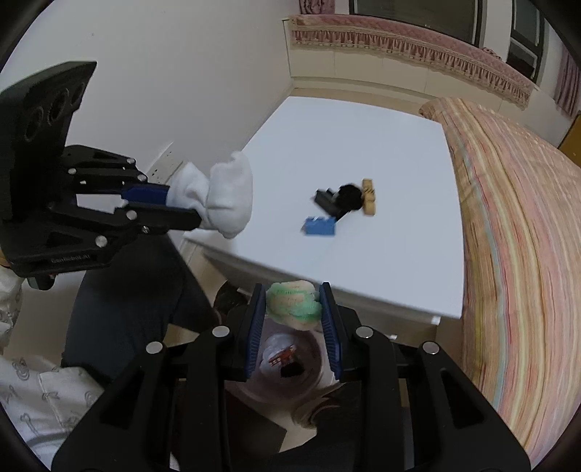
I need the actual distance from the spot at pixel x=275, y=215 to the spot at pixel x=133, y=179, not the on-screen one. In inches, please.

About 6.6 inches.

distance the spot at pixel x=422, y=185 and the spot at pixel x=441, y=141
In inches, please.

About 5.8 inches.

In this photo, does the spot at pixel x=275, y=215 lie less than 20 inches from the point the shot was taken from?

Yes.

From the camera, how far is the spot at pixel x=170, y=76, in inches?

About 19.4 inches.

Compute the depth of the spot at pixel x=444, y=248 in camera coordinates. In inches, please.

About 8.5 inches.

